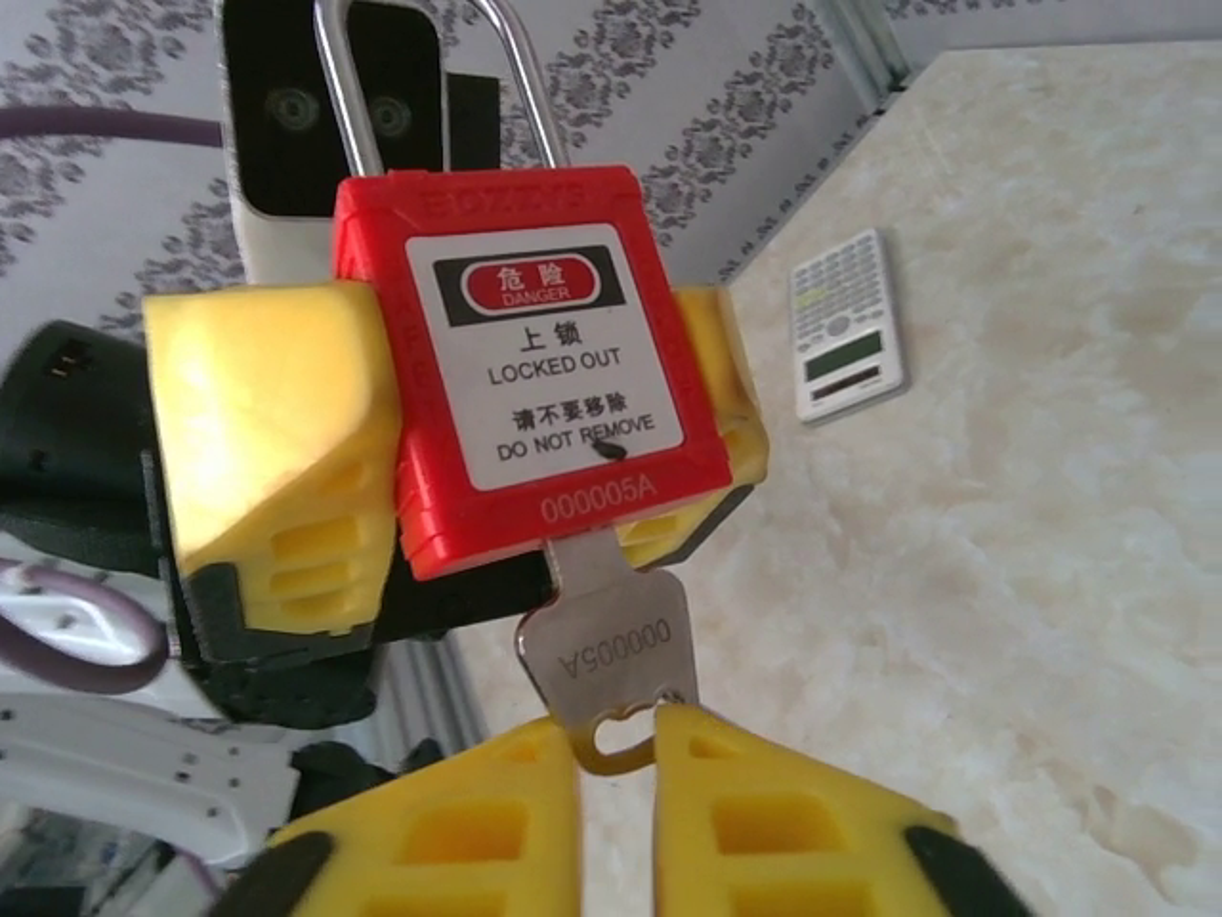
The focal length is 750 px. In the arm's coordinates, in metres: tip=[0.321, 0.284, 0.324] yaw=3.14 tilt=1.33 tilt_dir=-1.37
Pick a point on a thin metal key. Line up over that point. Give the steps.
Thin metal key: at (604, 654)
Going straight down, the gripper lands at: (616, 750)
Offset right in the image ≈ 0.005 m
Offset up in the image ≈ 0.008 m
Image right, in the arm's axes = (cos(yaw), sin(yaw)) = (cos(3.14), sin(3.14)) = (-1.000, 0.002)
Image up, in the arm's axes = (-sin(yaw), cos(yaw)) = (-0.002, -1.000)
Move = offset right × image right + offset up × image up = 0.005 × (-1.000, 0.002) + 0.008 × (-0.002, -1.000) = (-0.005, -0.008) m
Goal = tip + move = (0.321, 0.284) + (-0.005, -0.008) = (0.316, 0.276) m
Distance to move = √((-0.005)² + (-0.008)²) = 0.009 m
Lined up before the move (within 0.02 m)? 0.009 < 0.02, so yes
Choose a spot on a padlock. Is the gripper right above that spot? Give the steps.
Padlock: at (558, 411)
Going straight down, the gripper lands at: (616, 750)
Offset right in the image ≈ 0.018 m (measured in the arm's xy plane; from this camera angle, the point appears left of the landing spot)
Offset up in the image ≈ 0.023 m
Image right, in the arm's axes = (cos(yaw), sin(yaw)) = (cos(3.14), sin(3.14)) = (-1.000, 0.002)
Image up, in the arm's axes = (-sin(yaw), cos(yaw)) = (-0.002, -1.000)
Move = offset right × image right + offset up × image up = 0.018 × (-1.000, 0.002) + 0.023 × (-0.002, -1.000) = (-0.018, -0.023) m
Goal = tip + move = (0.321, 0.284) + (-0.018, -0.023) = (0.303, 0.261) m
Distance to move = √((-0.018)² + (-0.023)²) = 0.029 m
Lined up (within 0.02 m)? 0.029 ≥ 0.02, so no
